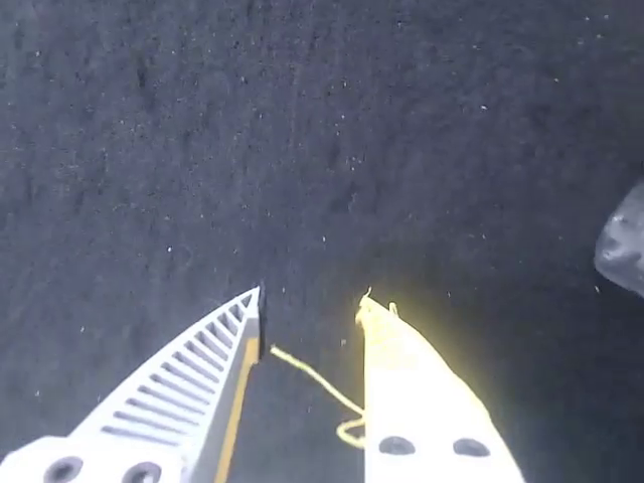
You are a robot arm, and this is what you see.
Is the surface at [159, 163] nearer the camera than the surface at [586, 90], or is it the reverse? the surface at [586, 90]
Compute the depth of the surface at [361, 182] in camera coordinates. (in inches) 6.8 in
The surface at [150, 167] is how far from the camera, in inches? 7.5 in
